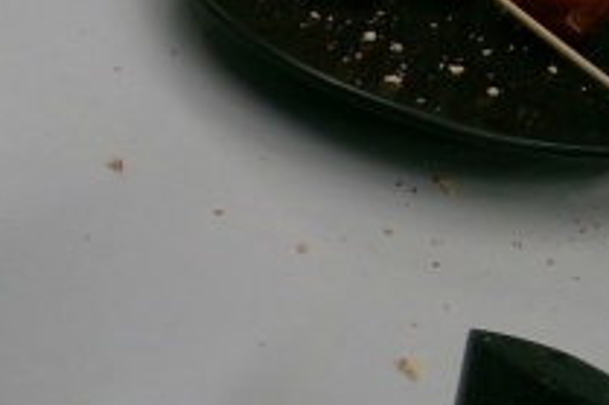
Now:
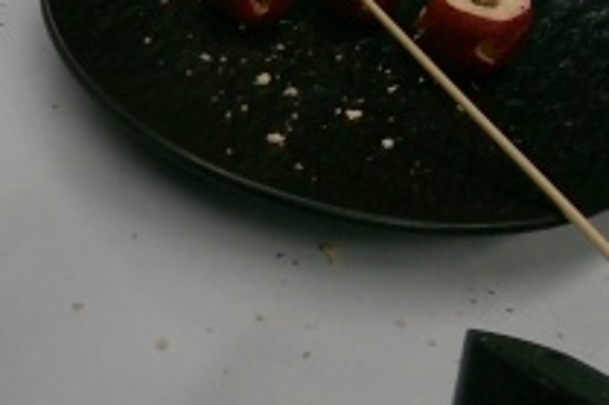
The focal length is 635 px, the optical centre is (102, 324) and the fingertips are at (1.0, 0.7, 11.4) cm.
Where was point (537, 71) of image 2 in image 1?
out of view
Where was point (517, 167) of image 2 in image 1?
out of view
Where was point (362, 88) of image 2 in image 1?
[459, 51]
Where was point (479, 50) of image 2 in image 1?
[570, 18]
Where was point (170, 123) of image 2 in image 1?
[294, 52]
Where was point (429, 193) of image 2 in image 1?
[544, 128]
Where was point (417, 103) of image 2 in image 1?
[510, 64]
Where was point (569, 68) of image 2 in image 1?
out of view
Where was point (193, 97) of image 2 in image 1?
[312, 44]
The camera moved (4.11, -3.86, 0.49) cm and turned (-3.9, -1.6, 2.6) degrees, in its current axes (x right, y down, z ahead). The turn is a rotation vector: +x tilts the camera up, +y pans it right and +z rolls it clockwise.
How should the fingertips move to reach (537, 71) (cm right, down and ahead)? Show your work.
In image 1: out of view, so can't triangulate
Estimated depth ≈ 20.5 cm
Right of the camera ≈ 14.2 cm
Down from the camera ≈ -8.3 cm
Offset = (right, down, depth) − fingertips = (14.2, -8.3, 20.5) − (1.0, 0.7, 11.4) = (13.2, -9.0, 9.1) cm
Would closing now pinch that exact spot? no
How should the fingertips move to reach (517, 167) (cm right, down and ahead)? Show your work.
In image 1: out of view, so can't triangulate
Estimated depth ≈ 17.5 cm
Right of the camera ≈ 11.6 cm
Down from the camera ≈ -4.4 cm
Offset = (right, down, depth) − fingertips = (11.6, -4.4, 17.5) − (1.0, 0.7, 11.4) = (10.6, -5.1, 6.1) cm
Would closing now pinch that exact spot? no
